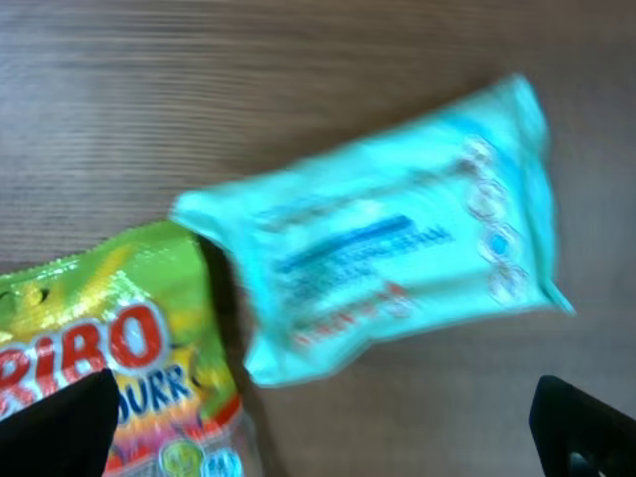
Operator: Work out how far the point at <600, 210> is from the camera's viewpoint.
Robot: Maybe 18.1 cm.
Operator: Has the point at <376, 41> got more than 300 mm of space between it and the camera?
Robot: no
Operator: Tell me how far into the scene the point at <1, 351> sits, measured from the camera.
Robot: It's 15.6 cm away.
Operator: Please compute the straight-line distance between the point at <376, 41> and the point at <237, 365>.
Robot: I'd say 14.3 cm.
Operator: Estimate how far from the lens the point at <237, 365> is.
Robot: Roughly 18.5 cm.
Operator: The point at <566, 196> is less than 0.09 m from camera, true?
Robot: no
